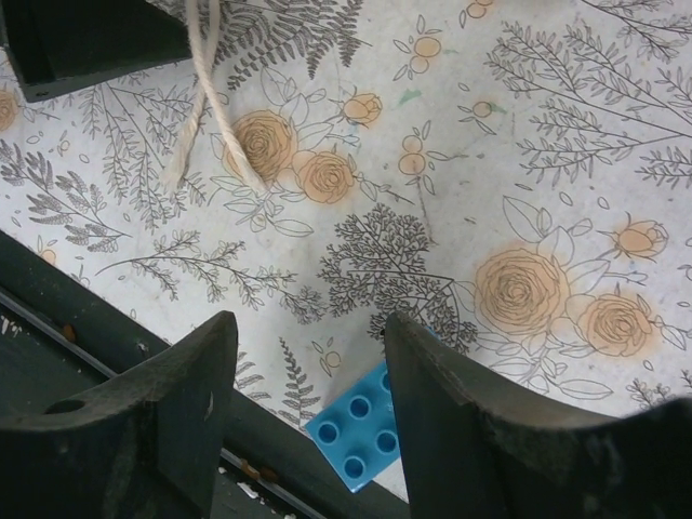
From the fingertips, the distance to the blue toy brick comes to two inches.
